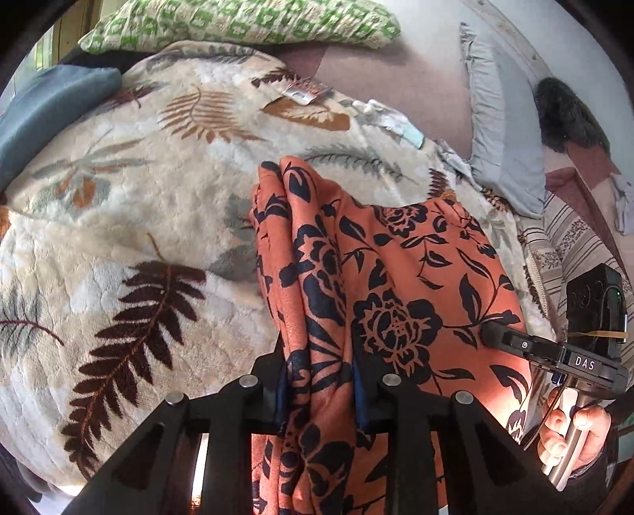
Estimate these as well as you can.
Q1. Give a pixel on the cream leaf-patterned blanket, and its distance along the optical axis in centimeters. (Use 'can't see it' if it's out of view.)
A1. (x=131, y=221), 15.7 cm

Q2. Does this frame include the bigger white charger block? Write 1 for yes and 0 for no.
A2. 0

